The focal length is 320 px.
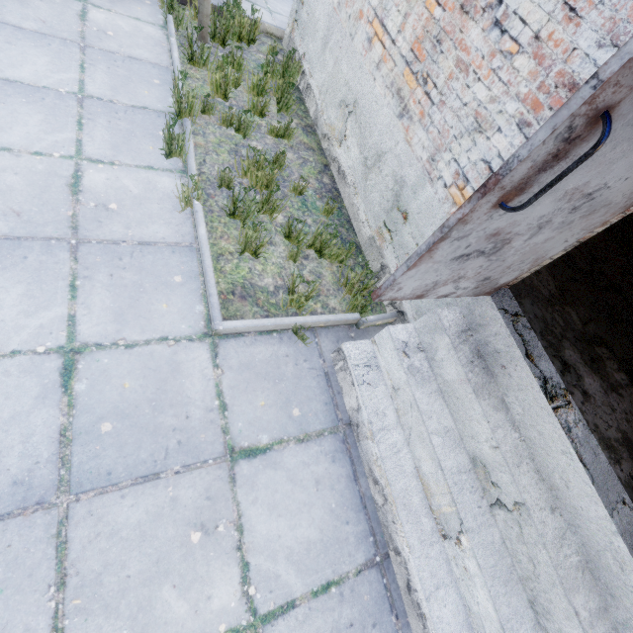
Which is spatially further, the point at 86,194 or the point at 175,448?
the point at 86,194

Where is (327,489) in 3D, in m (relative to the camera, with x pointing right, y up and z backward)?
(0.09, -1.40, -2.56)

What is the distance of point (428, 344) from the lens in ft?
9.18

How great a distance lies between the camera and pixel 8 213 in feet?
8.52

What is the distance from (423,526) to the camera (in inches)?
94.9

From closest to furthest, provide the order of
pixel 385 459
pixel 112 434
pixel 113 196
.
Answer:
pixel 112 434
pixel 385 459
pixel 113 196

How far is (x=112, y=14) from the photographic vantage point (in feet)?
14.3

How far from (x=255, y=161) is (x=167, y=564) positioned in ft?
12.4

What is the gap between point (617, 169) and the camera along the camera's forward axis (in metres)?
1.41

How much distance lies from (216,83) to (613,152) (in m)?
4.70

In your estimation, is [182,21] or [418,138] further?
[182,21]

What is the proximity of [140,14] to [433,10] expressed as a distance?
4.31m

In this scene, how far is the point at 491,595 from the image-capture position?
81.4 inches

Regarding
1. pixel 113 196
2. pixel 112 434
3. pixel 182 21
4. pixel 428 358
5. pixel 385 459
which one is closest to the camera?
pixel 112 434

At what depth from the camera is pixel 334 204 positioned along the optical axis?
14.1ft

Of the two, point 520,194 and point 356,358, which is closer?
point 520,194

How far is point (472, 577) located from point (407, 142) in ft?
12.3

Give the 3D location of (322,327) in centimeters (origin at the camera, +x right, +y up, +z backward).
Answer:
(7, -12, -327)

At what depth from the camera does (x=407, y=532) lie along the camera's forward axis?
234 cm

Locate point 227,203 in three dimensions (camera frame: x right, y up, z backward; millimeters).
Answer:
(-912, 1166, -3260)

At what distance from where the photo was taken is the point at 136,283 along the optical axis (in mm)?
2738

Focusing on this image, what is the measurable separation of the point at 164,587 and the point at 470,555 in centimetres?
201

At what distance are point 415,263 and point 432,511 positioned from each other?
2001 mm
